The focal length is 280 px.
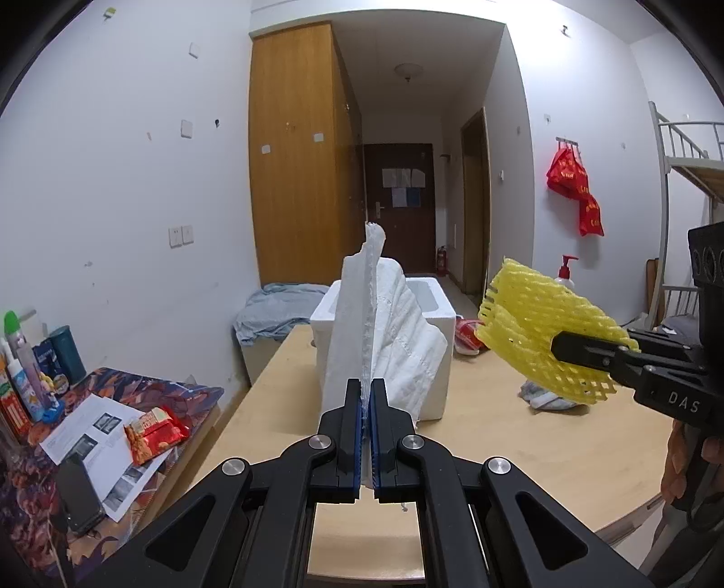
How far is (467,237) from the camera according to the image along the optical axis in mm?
2964

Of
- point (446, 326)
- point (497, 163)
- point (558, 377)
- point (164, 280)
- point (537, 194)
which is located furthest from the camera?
point (497, 163)

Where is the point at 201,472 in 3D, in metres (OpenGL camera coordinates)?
(-0.213, -0.207, -0.277)

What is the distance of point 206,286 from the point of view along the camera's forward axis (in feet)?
4.053

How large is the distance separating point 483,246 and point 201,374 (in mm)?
2830

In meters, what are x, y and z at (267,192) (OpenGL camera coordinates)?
(-0.639, 0.814, -1.639)

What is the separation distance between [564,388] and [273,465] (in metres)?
0.168

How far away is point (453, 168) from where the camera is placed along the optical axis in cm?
317.2

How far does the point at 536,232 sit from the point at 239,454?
1.886m

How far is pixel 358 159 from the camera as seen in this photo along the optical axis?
116.40 inches

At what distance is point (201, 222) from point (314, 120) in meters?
0.965

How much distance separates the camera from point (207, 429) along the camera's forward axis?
381 millimetres

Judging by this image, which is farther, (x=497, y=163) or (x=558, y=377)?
(x=497, y=163)

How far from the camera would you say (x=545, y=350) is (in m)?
0.144

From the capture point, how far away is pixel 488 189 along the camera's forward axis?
2.160 meters

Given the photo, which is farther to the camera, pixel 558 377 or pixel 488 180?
pixel 488 180

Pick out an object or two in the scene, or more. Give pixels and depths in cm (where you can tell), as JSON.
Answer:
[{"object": "table", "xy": [498, 448], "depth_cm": 30.2}, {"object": "ceiling lamp", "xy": [408, 70]}]

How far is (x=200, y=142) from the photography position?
1.023 metres
